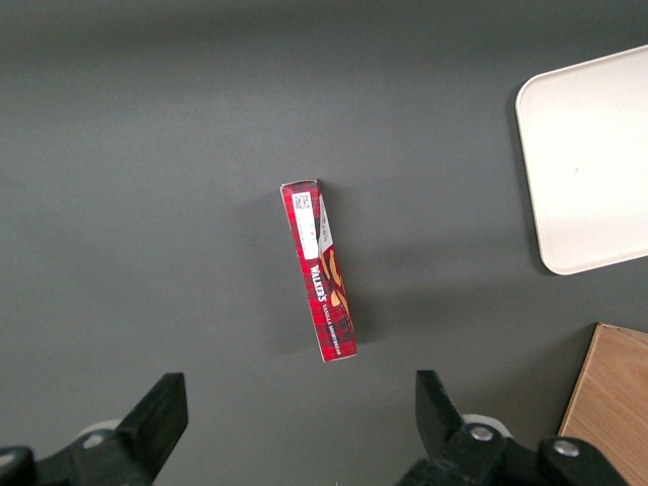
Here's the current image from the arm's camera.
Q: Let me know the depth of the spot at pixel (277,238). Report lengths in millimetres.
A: 528 millimetres
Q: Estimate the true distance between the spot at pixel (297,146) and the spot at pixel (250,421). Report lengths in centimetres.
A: 39.8 centimetres
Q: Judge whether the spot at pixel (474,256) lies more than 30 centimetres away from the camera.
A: Yes
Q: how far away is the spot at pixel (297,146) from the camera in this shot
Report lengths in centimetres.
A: 50.8 centimetres
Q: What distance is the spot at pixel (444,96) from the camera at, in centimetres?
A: 49.7 centimetres
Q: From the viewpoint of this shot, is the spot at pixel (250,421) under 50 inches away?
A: Yes
